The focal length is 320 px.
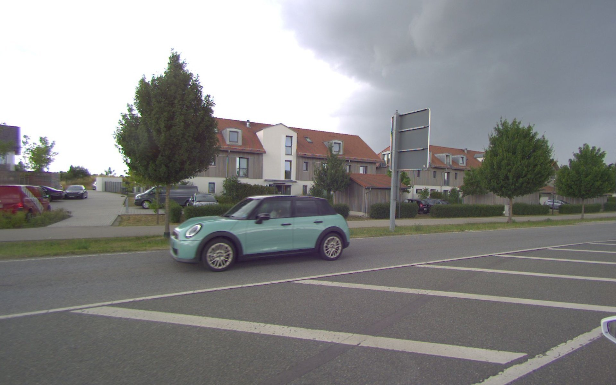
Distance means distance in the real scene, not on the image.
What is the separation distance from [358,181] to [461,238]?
1569 cm

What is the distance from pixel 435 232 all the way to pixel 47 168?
4722 cm

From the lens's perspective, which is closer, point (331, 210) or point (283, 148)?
point (331, 210)

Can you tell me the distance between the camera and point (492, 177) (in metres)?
23.3

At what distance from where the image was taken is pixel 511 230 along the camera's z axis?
1358 centimetres

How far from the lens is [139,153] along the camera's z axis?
36.4ft

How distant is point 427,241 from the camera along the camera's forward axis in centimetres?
1000

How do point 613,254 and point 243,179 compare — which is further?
point 243,179

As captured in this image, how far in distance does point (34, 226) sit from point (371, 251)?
14.7 metres

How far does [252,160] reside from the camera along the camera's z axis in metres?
36.3

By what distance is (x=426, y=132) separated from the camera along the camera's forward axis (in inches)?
591

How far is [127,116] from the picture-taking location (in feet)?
36.2

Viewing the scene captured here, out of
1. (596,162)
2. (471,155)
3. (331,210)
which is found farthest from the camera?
(471,155)

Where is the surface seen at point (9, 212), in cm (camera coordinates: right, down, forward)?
(-1375, 79, 1444)

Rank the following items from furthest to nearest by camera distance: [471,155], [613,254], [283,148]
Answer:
1. [471,155]
2. [283,148]
3. [613,254]

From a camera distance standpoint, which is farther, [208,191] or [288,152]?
[288,152]

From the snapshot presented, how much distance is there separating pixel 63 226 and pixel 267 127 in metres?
25.5

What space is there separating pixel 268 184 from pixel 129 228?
67.6ft

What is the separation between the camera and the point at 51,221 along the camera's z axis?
50.6 feet

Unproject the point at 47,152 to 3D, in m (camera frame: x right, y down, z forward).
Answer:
(-33.07, -5.08, 39.73)

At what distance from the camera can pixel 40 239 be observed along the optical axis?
1131 cm

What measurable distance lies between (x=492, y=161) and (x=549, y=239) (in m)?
13.3

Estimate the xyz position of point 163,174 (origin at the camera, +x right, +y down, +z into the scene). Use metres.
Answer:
(-5.42, -0.73, 11.66)
